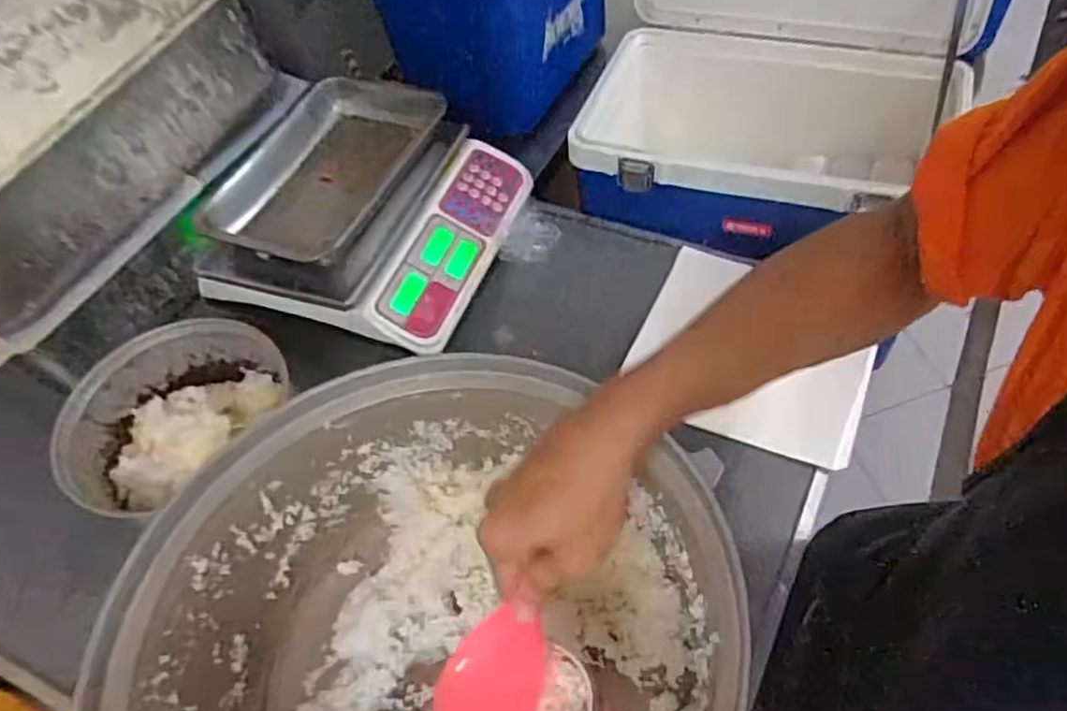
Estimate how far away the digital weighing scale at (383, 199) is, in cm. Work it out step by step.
Endpoints: (214, 190), (491, 266)
Real size ≈ 37.0 cm
Apparent size = √((491 − 214)² + (266 − 190)²) = 287 px
Focal length ≈ 710 px
Distance = focal length × real size / apparent size = 710 × 37.0 / 287 = 91.5 cm
